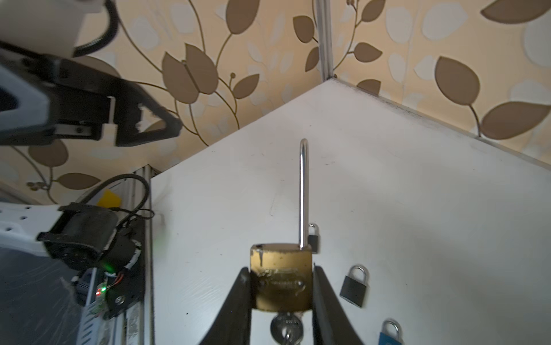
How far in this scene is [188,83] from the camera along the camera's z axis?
0.58 meters

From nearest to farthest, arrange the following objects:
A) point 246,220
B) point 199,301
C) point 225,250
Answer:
point 199,301 < point 225,250 < point 246,220

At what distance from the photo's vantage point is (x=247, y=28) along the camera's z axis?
1.898ft

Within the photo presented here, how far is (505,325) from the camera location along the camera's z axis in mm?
233

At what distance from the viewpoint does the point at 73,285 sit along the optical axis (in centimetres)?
39.7

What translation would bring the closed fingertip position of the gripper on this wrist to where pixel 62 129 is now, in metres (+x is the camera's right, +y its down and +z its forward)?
(-0.197, -0.083, 0.079)

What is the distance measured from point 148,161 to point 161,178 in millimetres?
105

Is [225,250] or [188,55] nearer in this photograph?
[225,250]

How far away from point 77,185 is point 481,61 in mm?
1050

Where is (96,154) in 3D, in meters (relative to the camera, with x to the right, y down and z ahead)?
(-0.542, -0.037, 0.560)

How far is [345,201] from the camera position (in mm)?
390

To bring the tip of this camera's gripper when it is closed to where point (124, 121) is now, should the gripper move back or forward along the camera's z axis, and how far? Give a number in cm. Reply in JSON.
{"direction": "forward", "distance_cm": 11.1}

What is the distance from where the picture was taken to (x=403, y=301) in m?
0.27

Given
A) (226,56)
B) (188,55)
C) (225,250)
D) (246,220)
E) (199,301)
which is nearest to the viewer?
(199,301)

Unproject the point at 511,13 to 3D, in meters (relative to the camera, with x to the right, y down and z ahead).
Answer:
(0.376, -0.238, 0.316)

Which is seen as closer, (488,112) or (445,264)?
(445,264)

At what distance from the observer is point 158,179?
0.58 m

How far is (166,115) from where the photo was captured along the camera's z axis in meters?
0.20

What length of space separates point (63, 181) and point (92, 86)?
0.60m

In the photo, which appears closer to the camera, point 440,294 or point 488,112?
point 440,294

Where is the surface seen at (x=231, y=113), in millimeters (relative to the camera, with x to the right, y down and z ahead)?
(-184, -181, 692)

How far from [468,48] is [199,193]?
26.05 inches

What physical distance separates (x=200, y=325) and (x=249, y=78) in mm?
629

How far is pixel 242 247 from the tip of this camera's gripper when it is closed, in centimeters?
31.0

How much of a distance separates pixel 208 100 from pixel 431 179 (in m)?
0.63

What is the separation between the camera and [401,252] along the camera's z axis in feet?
1.01

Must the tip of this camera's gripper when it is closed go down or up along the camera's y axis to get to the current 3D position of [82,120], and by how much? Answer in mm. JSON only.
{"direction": "up", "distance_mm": 93}
